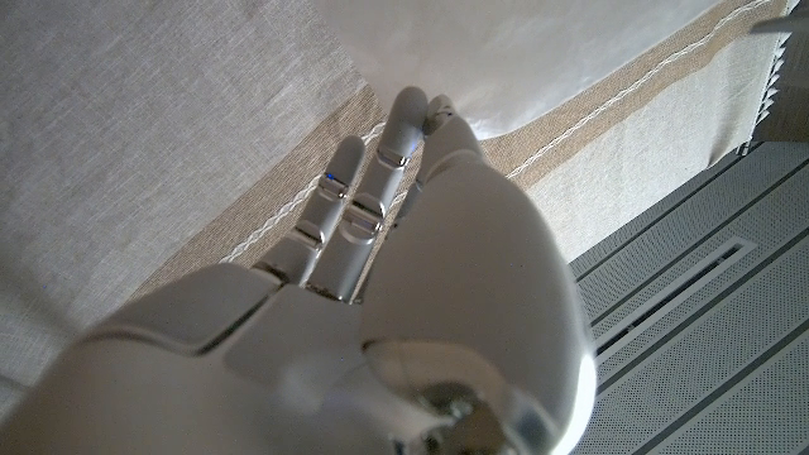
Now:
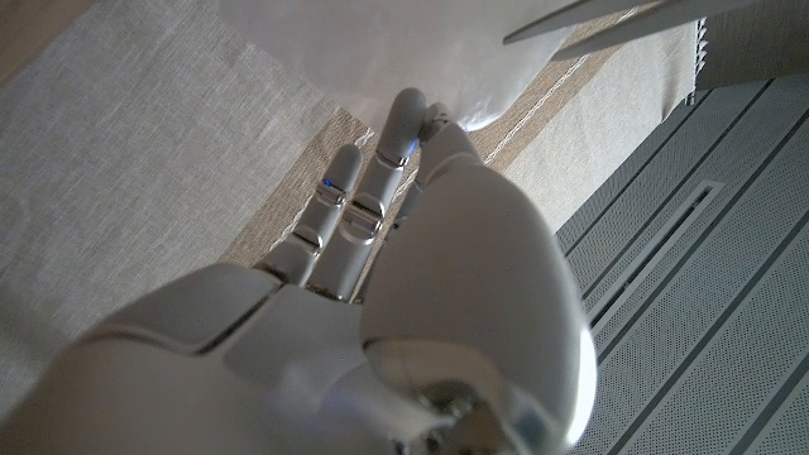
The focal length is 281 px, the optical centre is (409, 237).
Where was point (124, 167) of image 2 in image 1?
[117, 108]
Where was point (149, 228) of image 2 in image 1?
[138, 178]
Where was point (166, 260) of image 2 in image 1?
[151, 216]
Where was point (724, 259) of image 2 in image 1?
[741, 324]
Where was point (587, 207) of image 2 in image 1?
[604, 239]
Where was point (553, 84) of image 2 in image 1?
[599, 105]
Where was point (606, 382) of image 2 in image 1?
[590, 422]
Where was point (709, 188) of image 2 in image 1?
[739, 246]
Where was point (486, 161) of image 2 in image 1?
[509, 173]
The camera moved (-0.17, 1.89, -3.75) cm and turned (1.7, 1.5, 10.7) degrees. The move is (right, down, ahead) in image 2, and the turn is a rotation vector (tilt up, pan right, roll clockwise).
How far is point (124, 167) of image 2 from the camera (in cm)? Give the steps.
In image 1: (117, 108)
Lens distortion: small, but non-square pixels can throw off triangulation
Depth ≈ 34.4 cm
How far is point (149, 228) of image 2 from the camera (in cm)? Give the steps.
In image 1: (138, 178)
Lens distortion: small
With the camera's turn undone = (138, 178) rotated by (-1.7, -1.5, -10.7) degrees = (119, 238)
Disparity in x = 119 - 149 = -30 px
Pixels from centre = 119 - 409 = -290 px
Depth = (focal length * move right - pixels from centre * move ahead) / disparity = (281 * (-0.17) - (-290) * (-3.75)) / (-30) = (-47.77 - 1087.5) / (-30) = -1135.27 / (-30) = 37.8 cm
